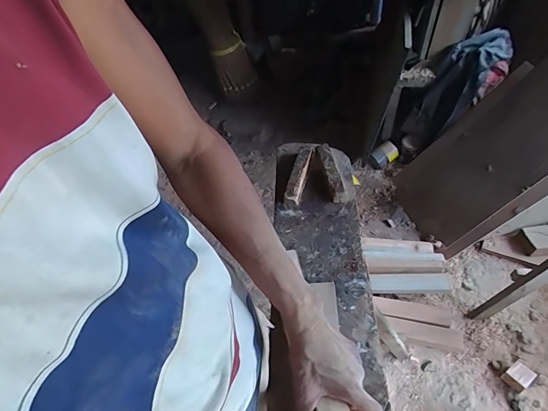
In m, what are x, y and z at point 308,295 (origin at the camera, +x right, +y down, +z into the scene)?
(0.046, 0.121, 0.469)

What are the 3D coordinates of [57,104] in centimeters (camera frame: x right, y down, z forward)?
(-12.1, -5.6, 19.4)

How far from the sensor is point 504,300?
3.842 feet

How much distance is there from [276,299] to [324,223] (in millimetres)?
429

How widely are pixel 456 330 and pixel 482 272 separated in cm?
29.5

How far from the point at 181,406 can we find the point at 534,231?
1624 mm

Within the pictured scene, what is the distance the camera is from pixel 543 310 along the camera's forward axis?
1.299 m

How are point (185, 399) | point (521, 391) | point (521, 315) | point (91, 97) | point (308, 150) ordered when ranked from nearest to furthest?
point (91, 97), point (185, 399), point (308, 150), point (521, 391), point (521, 315)

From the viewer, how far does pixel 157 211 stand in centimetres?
28.1

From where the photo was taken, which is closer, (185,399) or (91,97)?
(91,97)

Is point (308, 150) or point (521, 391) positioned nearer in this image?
point (308, 150)

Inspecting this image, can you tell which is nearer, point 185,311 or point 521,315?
point 185,311

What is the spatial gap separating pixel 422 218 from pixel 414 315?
47.6 cm

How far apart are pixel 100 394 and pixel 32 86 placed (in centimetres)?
18.6

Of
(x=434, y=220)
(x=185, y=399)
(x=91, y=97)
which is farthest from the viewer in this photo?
(x=434, y=220)

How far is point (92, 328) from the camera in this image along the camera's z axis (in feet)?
0.708

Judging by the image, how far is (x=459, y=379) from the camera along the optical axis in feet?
3.944

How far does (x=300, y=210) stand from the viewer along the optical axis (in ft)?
2.880

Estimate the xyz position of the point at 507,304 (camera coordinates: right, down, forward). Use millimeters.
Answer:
(794, 337, 1184)

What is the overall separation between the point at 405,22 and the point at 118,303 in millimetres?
1492

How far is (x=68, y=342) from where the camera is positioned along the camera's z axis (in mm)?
201

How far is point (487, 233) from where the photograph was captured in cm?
142.4

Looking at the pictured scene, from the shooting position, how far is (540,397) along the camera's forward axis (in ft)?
3.761
